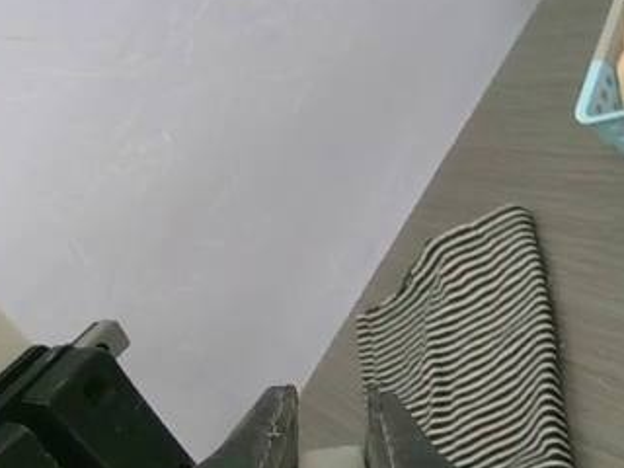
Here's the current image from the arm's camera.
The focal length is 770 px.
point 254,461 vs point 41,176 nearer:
Point 254,461.
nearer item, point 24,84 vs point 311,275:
Point 24,84.
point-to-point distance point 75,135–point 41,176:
5.0 centimeters.
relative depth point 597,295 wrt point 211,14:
-20.2 centimeters.
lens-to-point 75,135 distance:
74.7 centimeters.
